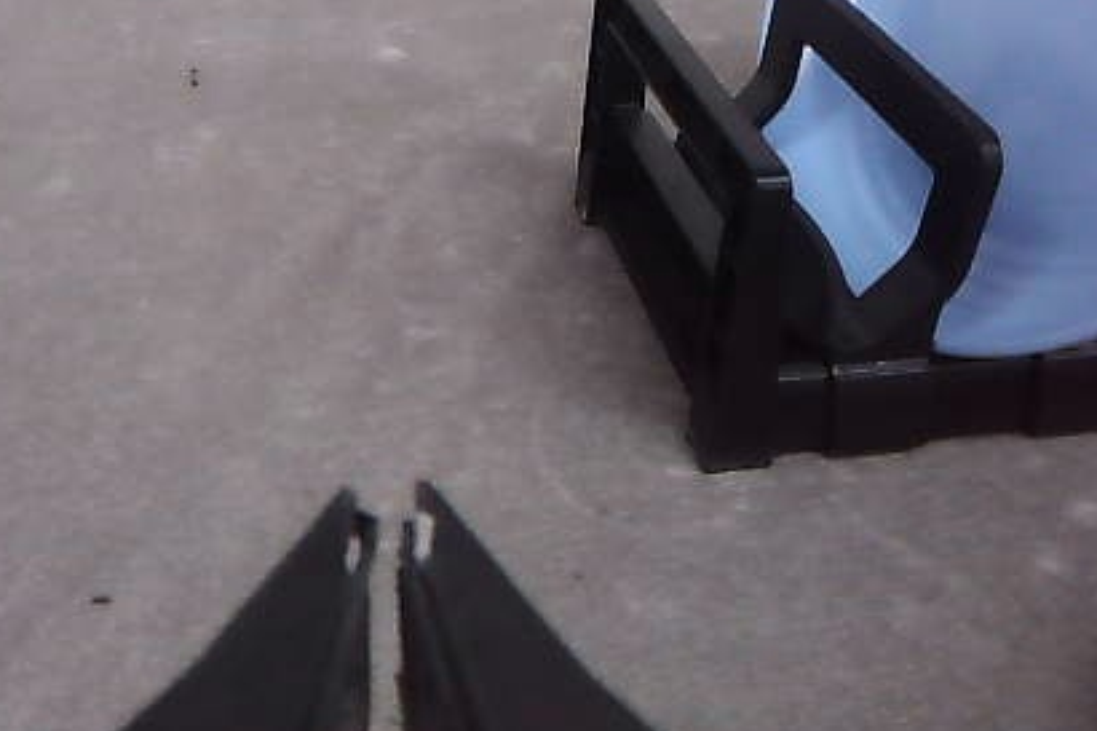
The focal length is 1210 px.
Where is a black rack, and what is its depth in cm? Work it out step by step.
Pixel: (793, 365)
Endpoints: (865, 16), (911, 445)
Apparent span = √((911 - 865)² + (445 - 16)²) = 431 px
True span ≈ 10.5 cm
Distance from the camera = focal length · true span / apparent span = 1210 · 10.5 / 431 = 29.5 cm
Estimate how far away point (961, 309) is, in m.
0.291
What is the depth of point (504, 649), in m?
0.091
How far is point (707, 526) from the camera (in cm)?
27.3
